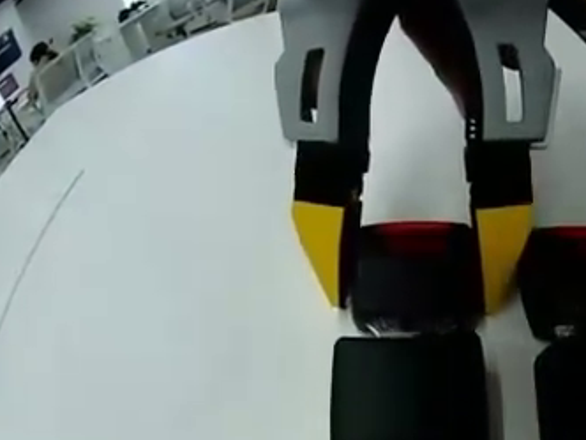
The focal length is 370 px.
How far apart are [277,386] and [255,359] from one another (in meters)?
0.018

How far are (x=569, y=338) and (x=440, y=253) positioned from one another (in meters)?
0.061

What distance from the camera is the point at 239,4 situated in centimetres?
211.9

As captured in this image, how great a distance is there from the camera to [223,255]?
0.711 ft

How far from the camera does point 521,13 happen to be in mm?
96

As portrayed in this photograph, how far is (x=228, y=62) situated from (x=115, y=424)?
42.4 centimetres

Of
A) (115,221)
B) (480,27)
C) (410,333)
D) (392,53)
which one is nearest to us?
(480,27)

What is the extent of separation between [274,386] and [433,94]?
0.236 metres

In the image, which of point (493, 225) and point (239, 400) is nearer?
point (493, 225)

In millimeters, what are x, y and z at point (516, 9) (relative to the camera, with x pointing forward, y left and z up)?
(96, -66, 75)

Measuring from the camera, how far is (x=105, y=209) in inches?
12.13

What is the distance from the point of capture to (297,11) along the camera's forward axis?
5.35 inches

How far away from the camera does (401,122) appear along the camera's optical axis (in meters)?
0.253

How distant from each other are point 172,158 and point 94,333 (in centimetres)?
15.9

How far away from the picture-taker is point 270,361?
0.163 m

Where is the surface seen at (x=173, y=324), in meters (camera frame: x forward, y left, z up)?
(0.197, 0.068, -0.053)

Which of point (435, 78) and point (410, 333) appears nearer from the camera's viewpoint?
point (410, 333)

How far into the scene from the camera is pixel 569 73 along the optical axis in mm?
257

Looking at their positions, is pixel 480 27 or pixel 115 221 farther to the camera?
pixel 115 221

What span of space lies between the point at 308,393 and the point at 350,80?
0.423ft

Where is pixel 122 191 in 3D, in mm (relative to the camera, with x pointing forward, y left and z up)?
(314, 154, 30)

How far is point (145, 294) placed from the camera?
219 mm

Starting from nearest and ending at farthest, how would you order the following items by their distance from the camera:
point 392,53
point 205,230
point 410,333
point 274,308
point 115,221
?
point 410,333
point 274,308
point 205,230
point 115,221
point 392,53
